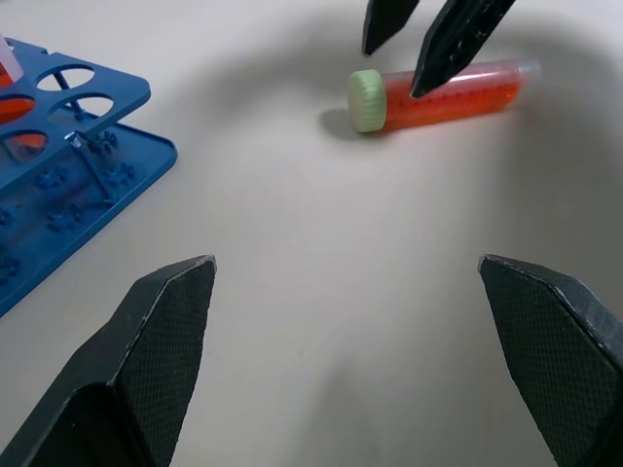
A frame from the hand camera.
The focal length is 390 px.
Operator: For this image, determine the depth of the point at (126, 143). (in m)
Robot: 0.218
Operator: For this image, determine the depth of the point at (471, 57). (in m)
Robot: 0.182
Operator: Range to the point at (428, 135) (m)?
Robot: 0.216
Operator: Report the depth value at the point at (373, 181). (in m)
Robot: 0.194
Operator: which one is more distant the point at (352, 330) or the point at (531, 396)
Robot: point at (352, 330)
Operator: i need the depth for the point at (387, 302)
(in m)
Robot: 0.149
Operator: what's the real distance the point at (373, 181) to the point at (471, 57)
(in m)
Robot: 0.074
